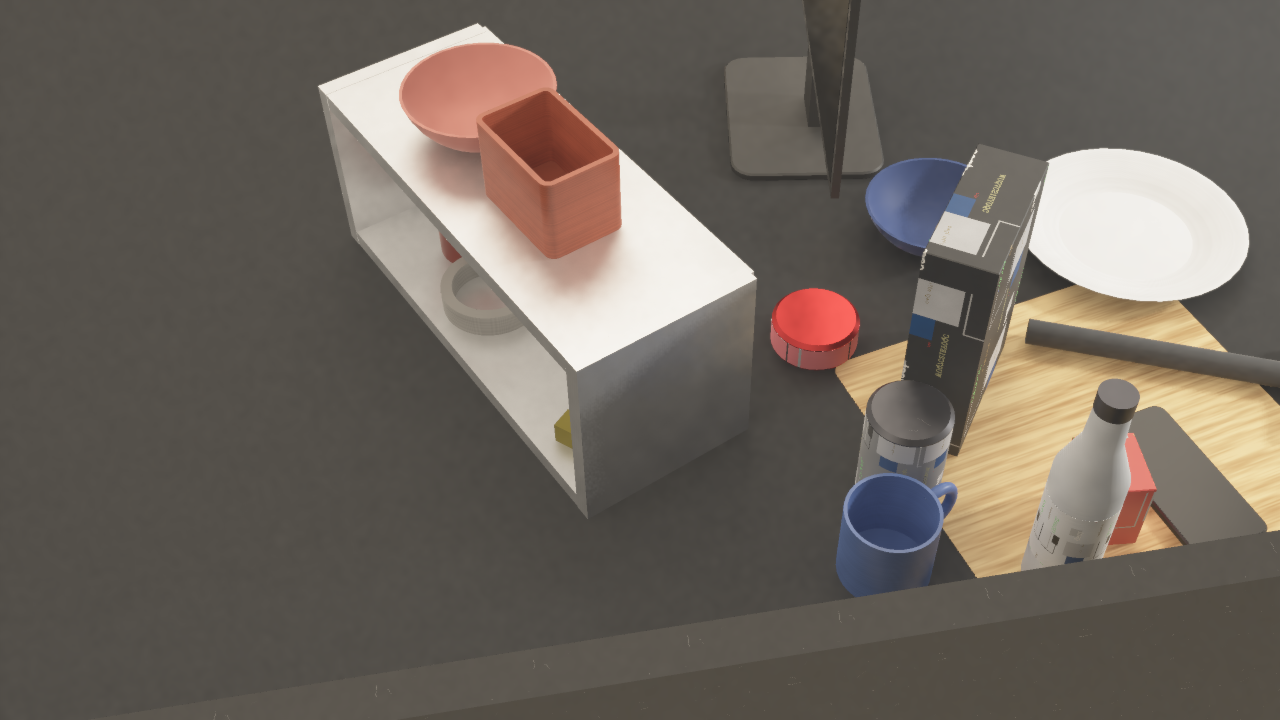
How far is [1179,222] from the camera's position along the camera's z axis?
4.917 feet

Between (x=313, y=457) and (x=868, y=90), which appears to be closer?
(x=313, y=457)

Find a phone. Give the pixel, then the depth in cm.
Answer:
[1190,484], 125.8 cm

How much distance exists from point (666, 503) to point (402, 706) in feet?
2.514

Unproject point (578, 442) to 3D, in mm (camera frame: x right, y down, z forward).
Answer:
(-51, 69, 1185)

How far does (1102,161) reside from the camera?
60.93 inches

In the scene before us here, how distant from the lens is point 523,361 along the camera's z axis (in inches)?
53.70

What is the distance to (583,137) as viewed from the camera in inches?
47.66

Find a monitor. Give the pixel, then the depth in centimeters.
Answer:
(789, 111), 163.2 centimeters

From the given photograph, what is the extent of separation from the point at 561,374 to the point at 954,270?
39.8 centimetres

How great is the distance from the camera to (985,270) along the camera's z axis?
112.9 centimetres

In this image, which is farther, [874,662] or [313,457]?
[313,457]

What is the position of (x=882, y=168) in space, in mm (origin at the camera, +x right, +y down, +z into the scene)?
(269, -212, 1572)

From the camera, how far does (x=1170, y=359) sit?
1346 millimetres

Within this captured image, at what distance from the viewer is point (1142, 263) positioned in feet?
4.782

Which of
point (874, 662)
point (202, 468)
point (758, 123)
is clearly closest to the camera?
point (874, 662)

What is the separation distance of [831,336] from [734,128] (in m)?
0.363

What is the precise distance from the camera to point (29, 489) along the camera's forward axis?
1291mm

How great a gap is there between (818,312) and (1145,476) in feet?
1.135
